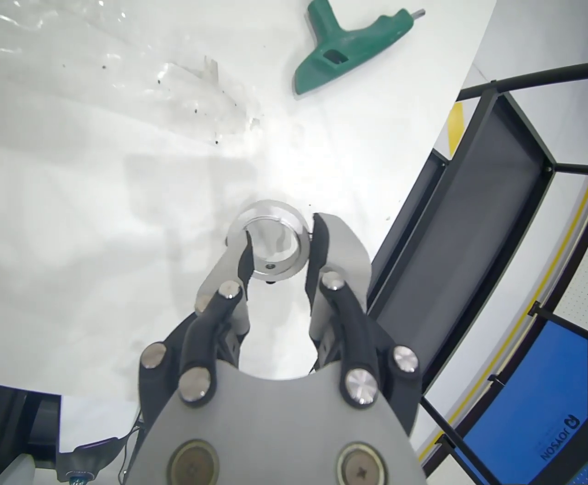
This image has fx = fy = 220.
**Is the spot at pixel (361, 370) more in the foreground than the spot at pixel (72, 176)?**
yes

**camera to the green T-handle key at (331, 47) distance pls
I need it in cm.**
~10.4 cm

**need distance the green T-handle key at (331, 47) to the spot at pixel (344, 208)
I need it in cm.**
~9.3 cm

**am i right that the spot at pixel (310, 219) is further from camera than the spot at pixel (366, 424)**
yes

